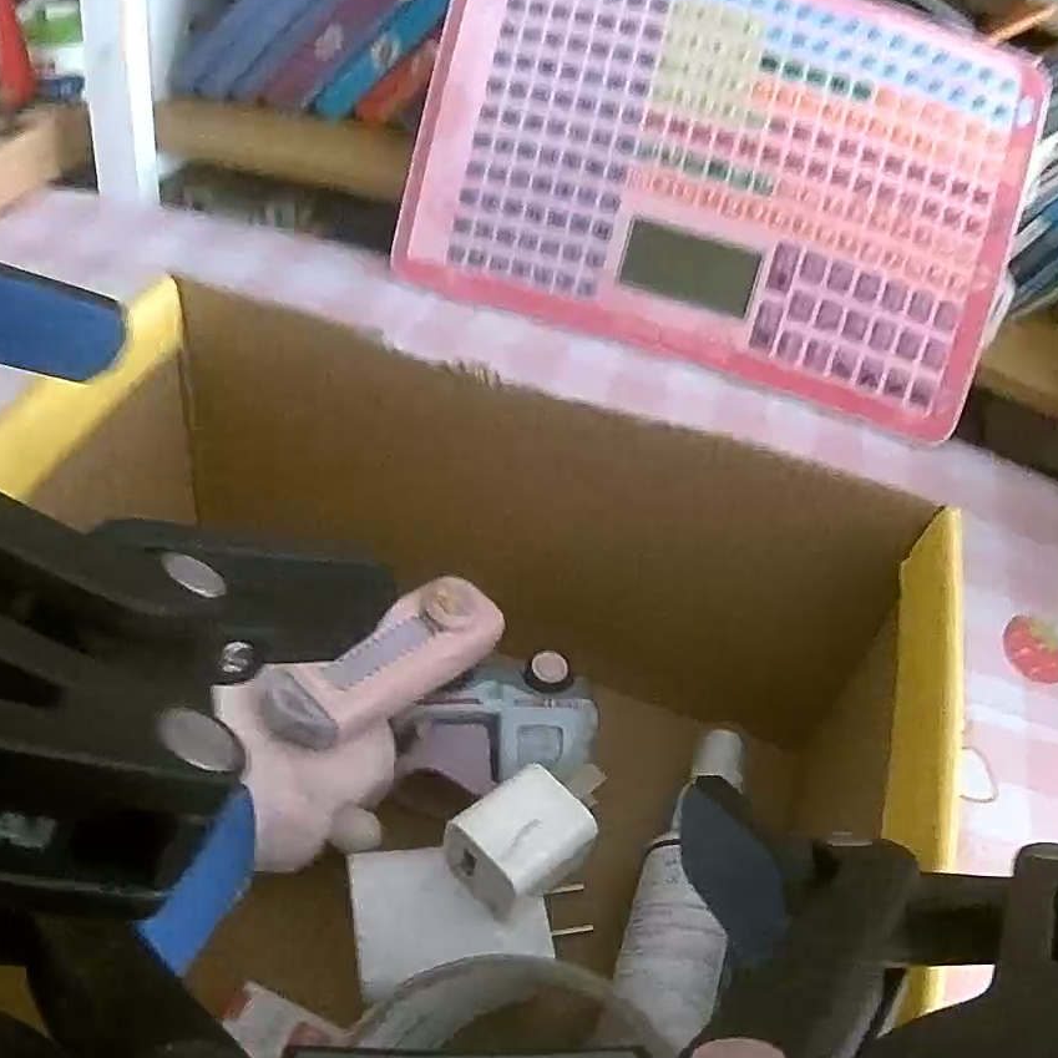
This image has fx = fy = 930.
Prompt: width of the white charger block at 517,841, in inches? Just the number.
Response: 1.4

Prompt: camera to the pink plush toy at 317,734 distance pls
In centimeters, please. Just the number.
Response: 22.5

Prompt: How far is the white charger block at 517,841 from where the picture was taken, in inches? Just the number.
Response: 8.5

